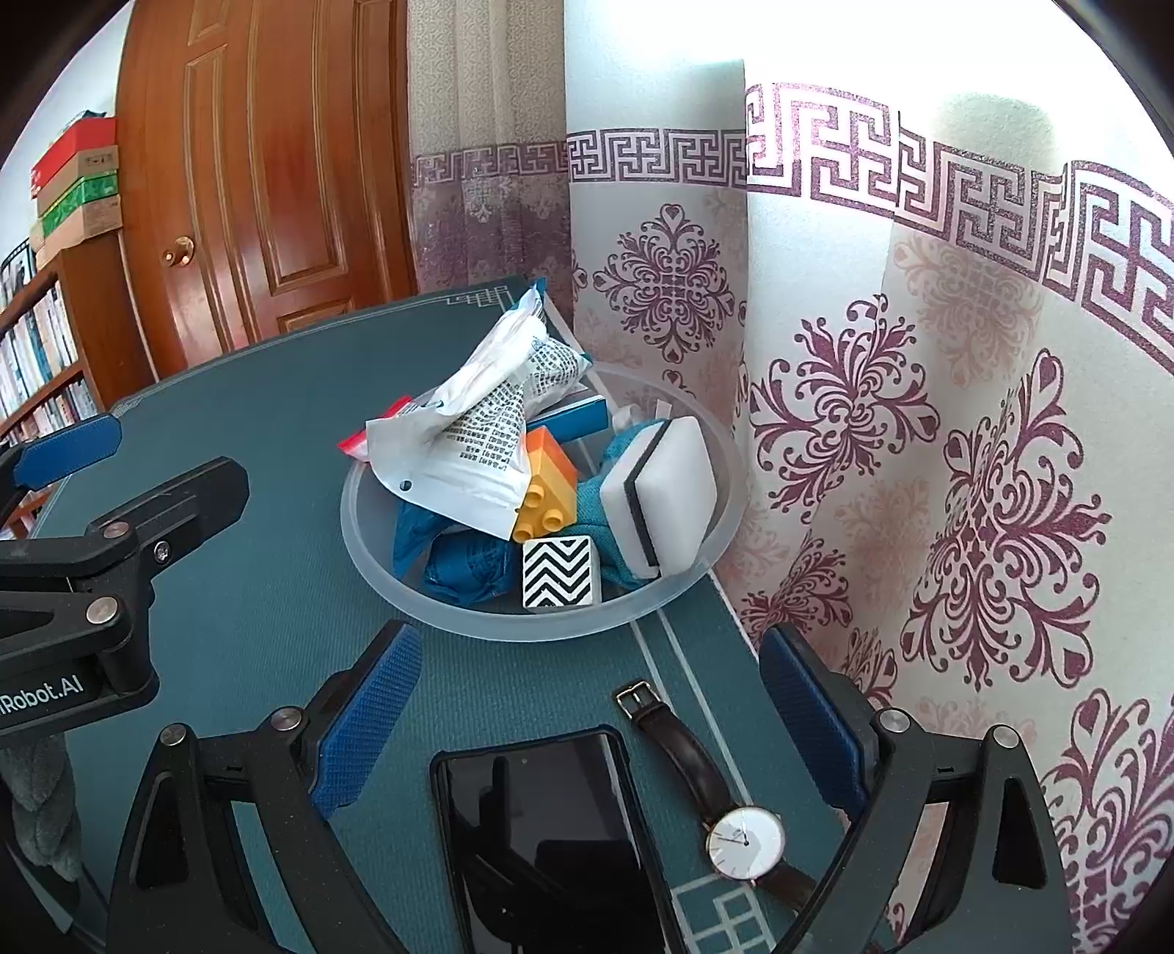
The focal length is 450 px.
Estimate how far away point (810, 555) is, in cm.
27.4
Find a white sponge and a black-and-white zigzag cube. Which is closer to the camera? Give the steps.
White sponge: pixel (660, 492), depth ~ 16.4 cm
Black-and-white zigzag cube: pixel (557, 573), depth ~ 18.6 cm
Depths: 16.4 < 18.6
Closer to the camera: white sponge
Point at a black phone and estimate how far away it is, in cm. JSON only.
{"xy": [542, 845], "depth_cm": 12.6}
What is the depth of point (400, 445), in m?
0.177
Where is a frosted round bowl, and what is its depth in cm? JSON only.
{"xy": [381, 566], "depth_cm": 19.2}
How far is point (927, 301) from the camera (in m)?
0.156
